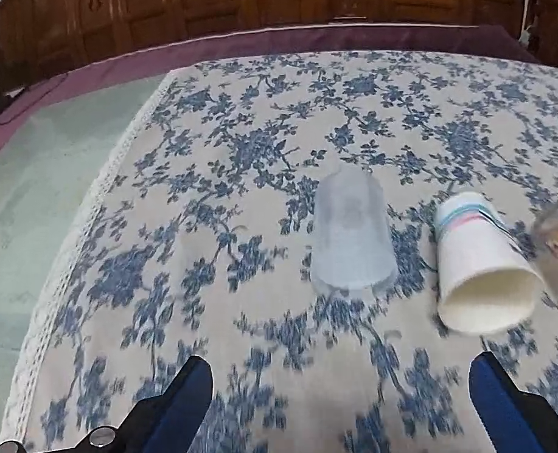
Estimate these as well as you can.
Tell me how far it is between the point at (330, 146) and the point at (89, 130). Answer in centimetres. 39.4 cm
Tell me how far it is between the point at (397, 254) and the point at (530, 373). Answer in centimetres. 13.7 cm
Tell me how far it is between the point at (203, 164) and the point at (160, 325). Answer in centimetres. 19.1 cm
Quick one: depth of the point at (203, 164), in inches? 15.7 in
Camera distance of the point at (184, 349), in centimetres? 25.1 cm
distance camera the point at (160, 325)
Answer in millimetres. 269 mm
